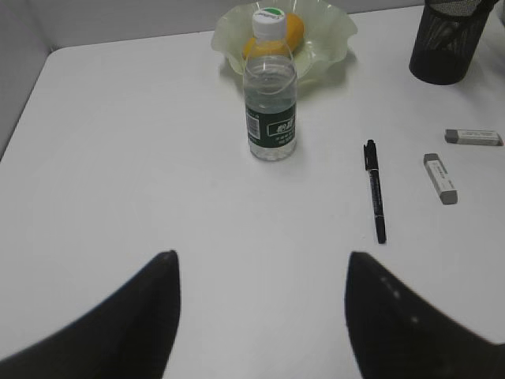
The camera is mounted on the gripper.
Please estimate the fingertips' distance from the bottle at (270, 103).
31.2cm
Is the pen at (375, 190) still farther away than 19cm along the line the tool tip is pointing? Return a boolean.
true
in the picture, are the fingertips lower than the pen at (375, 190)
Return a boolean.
true
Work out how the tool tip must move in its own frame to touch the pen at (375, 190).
right 13.0cm, down 9.4cm, forward 29.5cm
